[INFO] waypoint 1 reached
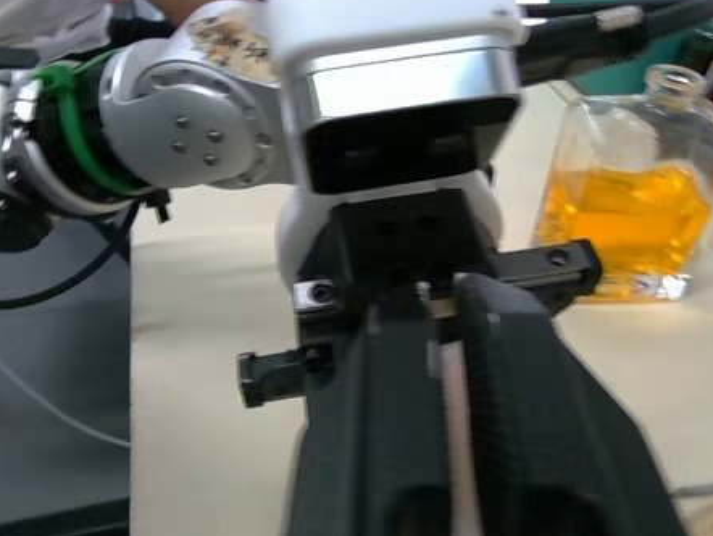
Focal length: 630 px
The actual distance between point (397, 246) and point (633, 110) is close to 0.255 metres.
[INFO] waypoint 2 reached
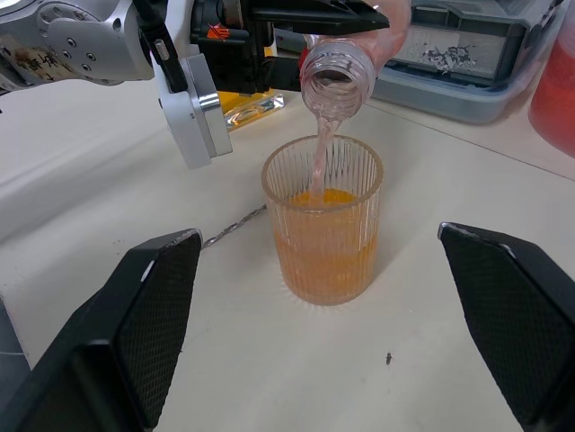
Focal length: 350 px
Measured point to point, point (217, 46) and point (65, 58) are 0.102 metres apart.
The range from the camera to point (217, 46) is 0.185 metres.
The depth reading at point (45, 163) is 0.396 metres.
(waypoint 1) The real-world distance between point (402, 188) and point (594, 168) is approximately 0.237 metres.
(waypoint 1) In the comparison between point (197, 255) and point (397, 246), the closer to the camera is point (397, 246).
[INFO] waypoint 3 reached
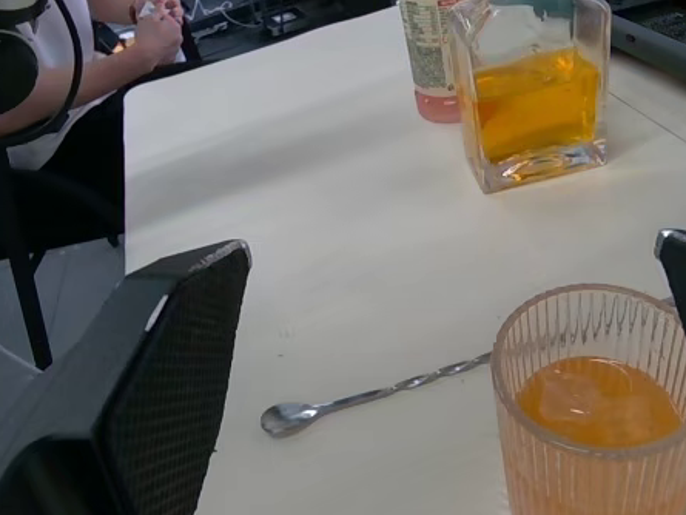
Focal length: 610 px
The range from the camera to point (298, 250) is 0.405 metres.
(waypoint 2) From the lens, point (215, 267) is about 0.275 metres away.
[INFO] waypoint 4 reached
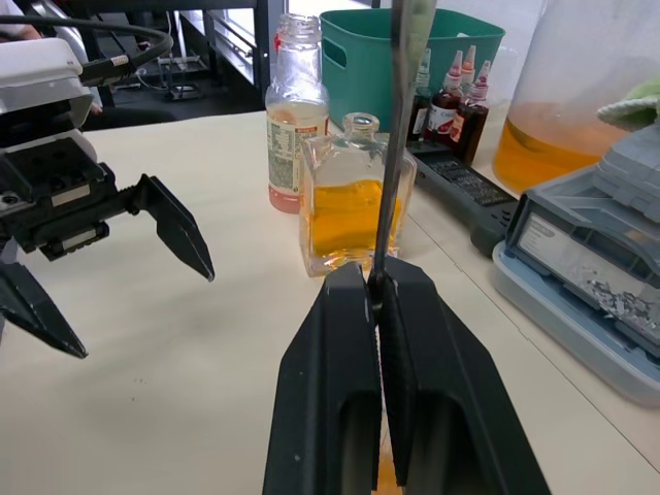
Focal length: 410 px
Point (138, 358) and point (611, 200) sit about 0.403 metres from each other.
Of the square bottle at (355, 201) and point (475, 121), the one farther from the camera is point (475, 121).
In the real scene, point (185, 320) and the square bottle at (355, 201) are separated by 0.171 metres, point to point.
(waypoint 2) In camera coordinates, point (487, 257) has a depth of 0.079 metres.
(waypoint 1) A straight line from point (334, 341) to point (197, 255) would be 0.279 metres long.
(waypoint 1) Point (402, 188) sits 0.139 metres from the camera.
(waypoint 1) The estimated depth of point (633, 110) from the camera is 0.337 metres.
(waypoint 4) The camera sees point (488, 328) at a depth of 0.351 metres.
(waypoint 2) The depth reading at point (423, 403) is 0.195 metres.
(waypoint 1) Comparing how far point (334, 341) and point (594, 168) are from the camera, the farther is point (594, 168).
